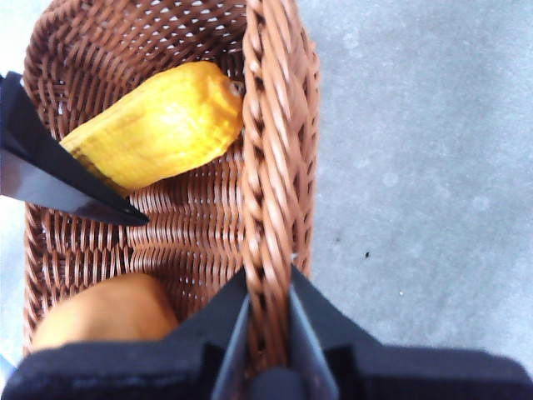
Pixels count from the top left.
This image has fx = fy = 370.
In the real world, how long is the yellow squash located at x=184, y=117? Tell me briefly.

3.3 in.

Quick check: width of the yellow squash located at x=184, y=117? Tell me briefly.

Somewhere near 1.8 in.

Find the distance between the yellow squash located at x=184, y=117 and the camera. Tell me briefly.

6.1 in or so.

